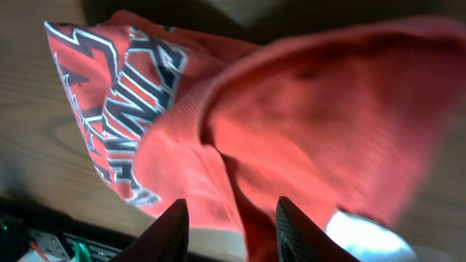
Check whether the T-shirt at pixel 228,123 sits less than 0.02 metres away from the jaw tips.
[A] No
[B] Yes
[A]

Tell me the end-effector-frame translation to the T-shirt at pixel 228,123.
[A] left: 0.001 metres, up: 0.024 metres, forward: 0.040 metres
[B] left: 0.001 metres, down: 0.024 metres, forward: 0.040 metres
[A]

